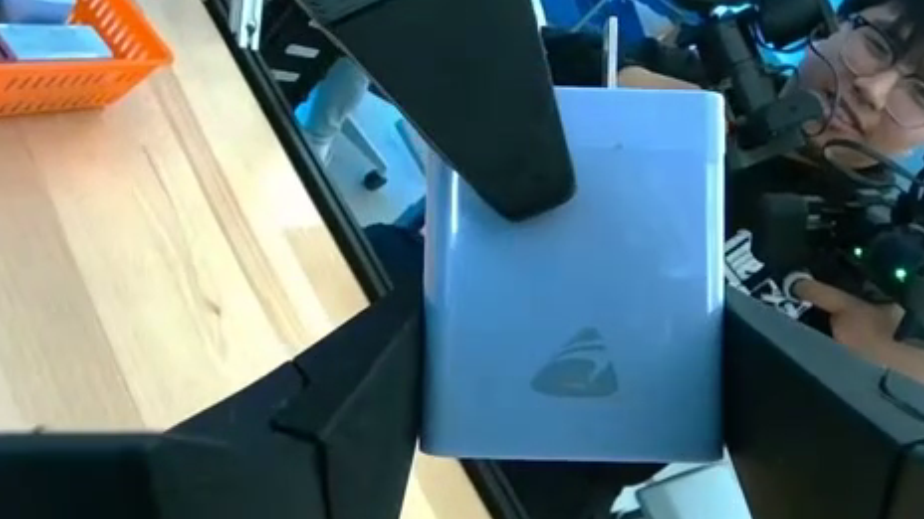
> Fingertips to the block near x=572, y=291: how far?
Estimated at 0.6 in.
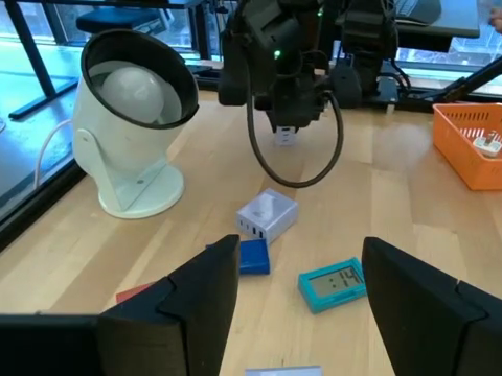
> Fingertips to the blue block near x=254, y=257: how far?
Estimated at 9.0 in.
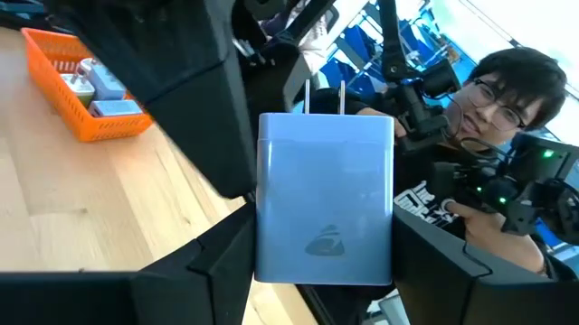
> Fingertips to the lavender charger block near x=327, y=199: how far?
Estimated at 0.7 in.
